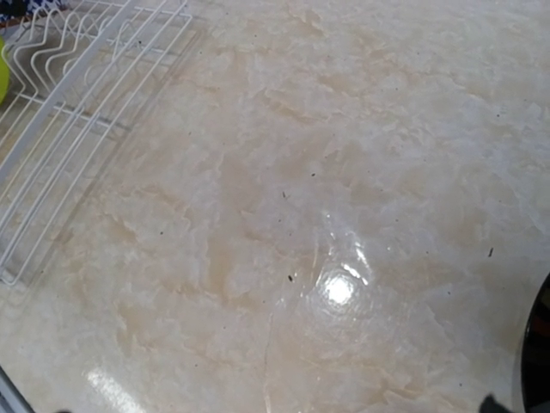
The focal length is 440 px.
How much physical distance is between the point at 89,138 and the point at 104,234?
0.128 metres

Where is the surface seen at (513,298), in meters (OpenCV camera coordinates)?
(0.189, 0.071, 0.312)

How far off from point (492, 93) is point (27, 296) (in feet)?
1.650

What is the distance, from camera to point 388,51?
17.26 inches

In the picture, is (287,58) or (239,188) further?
(287,58)

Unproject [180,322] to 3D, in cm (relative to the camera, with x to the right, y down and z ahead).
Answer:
(-7.7, 9.8, 36.2)

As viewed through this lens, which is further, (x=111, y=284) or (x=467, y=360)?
(x=111, y=284)

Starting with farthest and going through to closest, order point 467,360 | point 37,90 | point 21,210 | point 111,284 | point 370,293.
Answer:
point 37,90 → point 21,210 → point 111,284 → point 370,293 → point 467,360

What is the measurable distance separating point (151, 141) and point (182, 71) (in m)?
0.096

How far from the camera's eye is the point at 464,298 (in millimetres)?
321

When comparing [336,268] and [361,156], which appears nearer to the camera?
[336,268]

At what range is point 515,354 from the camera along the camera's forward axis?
0.295 metres

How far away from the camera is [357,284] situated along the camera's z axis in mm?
344

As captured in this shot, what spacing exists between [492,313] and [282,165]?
22.2 cm

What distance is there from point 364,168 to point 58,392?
13.52 inches

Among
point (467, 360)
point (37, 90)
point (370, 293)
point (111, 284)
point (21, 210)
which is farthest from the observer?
point (37, 90)

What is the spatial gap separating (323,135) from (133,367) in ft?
0.886

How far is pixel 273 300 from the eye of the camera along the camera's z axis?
35.3 centimetres

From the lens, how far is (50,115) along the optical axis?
50.7cm

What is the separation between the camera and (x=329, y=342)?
1.082 ft

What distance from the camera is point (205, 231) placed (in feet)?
1.291

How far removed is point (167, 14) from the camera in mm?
542

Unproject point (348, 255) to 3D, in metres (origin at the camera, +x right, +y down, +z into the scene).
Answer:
(0.064, 0.040, 0.357)
